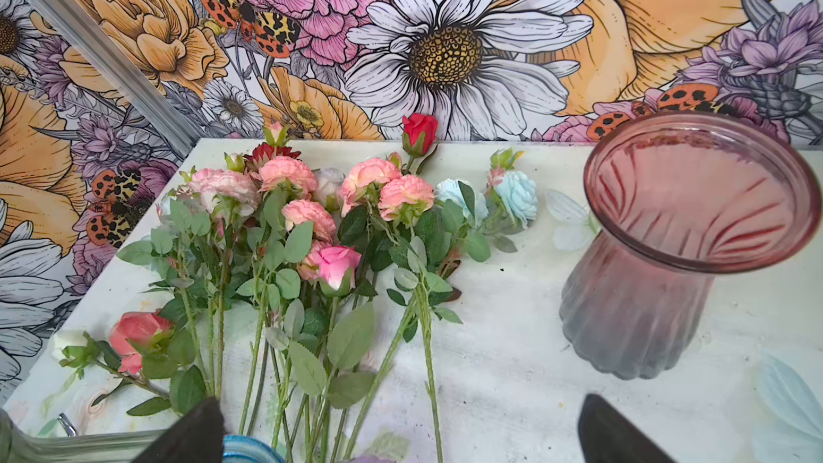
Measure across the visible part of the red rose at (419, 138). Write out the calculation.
True span ≈ 6.1 cm
Edges: (419, 156), (420, 114)
Span in pixels = √((420 - 419)² + (156 - 114)²) = 42 px
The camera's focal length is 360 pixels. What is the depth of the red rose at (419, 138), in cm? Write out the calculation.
Depth = focal length · true span / span in pixels = 360 · 6.1 / 42 = 52.3 cm
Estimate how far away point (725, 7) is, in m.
0.34
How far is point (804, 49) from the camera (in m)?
0.35
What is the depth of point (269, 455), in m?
0.17
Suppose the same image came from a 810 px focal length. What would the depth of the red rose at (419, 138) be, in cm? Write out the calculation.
Depth = focal length · true span / span in pixels = 810 · 6.1 / 42 = 117.6 cm
